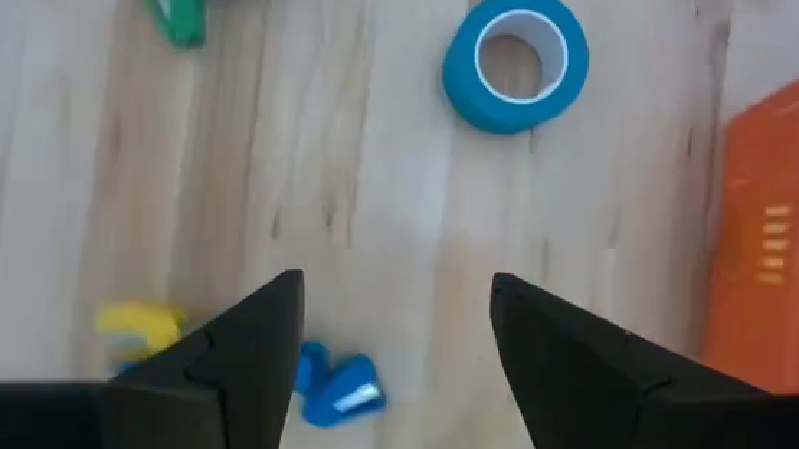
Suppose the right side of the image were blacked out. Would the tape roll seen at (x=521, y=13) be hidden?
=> yes
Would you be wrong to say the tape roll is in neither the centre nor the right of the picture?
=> yes
